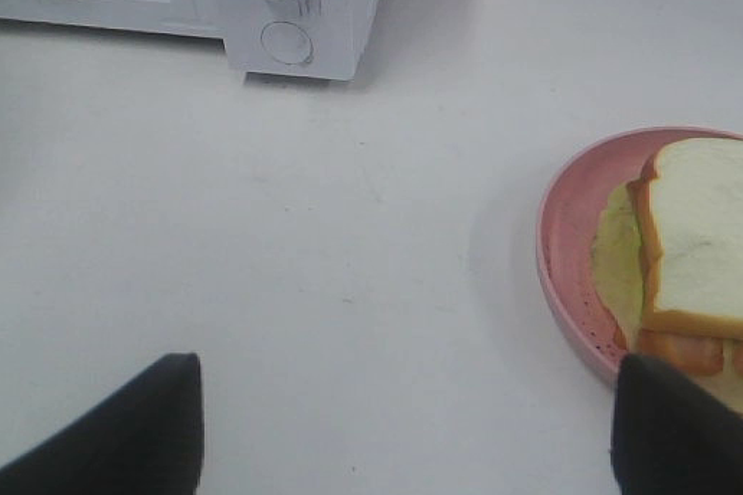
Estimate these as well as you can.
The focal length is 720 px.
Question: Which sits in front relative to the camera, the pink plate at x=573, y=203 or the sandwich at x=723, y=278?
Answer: The sandwich.

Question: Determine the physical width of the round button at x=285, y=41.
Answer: ~36 millimetres.

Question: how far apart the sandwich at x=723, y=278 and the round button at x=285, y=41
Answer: ~319 millimetres.

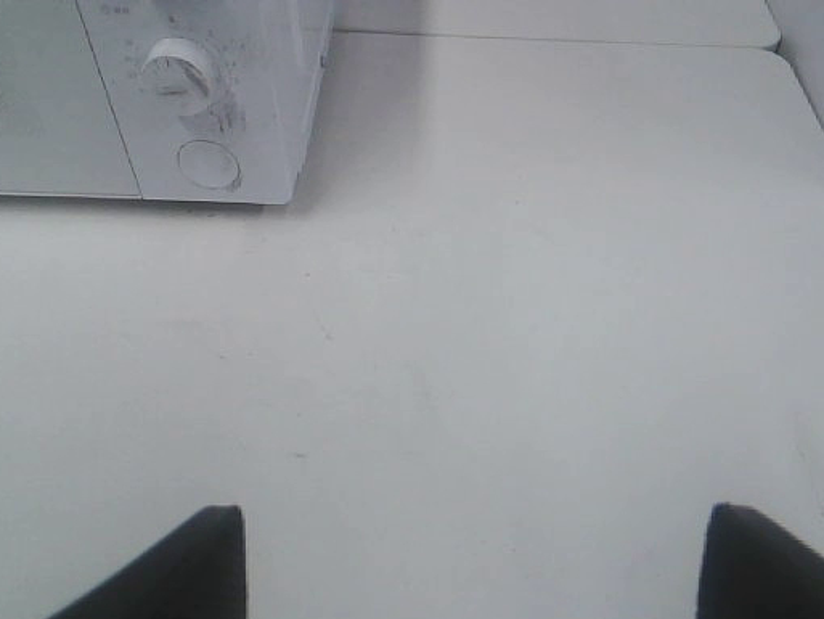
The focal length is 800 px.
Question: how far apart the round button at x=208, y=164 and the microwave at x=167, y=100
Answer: ~57 millimetres.

